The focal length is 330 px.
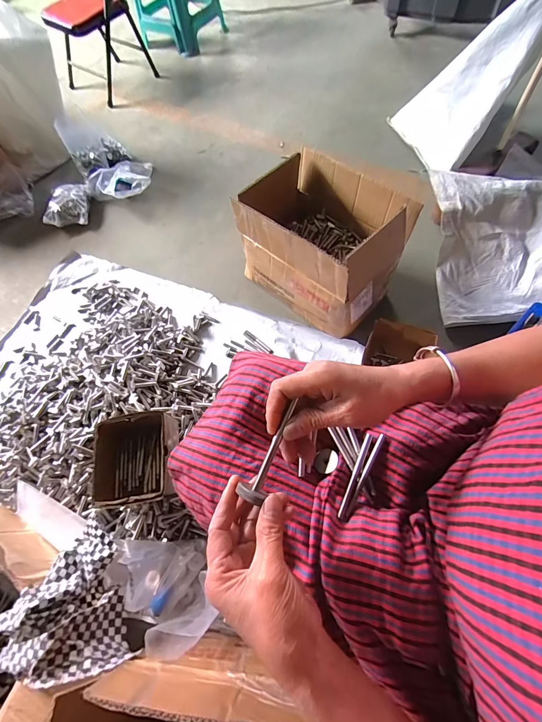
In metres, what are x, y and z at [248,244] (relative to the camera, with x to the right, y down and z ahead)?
(-0.058, -0.298, 0.830)

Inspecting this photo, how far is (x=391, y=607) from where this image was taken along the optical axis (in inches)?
11.25

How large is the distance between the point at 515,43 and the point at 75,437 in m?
1.470

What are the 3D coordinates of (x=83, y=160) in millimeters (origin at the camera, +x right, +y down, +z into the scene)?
(-669, -713, 1160)

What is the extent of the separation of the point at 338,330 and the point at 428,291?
297 mm

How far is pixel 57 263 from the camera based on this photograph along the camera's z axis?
1.037 meters

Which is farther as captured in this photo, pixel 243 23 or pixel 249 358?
pixel 243 23

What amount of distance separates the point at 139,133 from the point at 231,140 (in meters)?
0.389

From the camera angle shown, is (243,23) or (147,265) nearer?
(147,265)

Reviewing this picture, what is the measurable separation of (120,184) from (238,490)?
1232 mm

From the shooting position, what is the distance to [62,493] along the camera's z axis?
0.669 meters

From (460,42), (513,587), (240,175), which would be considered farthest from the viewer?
(460,42)

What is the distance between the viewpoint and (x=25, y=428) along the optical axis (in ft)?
2.358

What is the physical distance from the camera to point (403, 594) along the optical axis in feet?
0.944

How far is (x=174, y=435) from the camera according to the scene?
68.4cm

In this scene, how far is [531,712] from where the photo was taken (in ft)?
0.557

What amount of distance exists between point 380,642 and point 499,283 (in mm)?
905

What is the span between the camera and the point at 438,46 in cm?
145.2

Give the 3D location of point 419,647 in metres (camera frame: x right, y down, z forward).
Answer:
(0.126, 0.243, 0.277)

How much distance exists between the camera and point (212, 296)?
950 millimetres

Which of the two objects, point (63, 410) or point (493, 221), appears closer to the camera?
point (63, 410)

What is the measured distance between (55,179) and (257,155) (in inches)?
31.73

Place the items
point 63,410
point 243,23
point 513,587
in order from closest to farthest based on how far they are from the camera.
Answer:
point 513,587 < point 63,410 < point 243,23
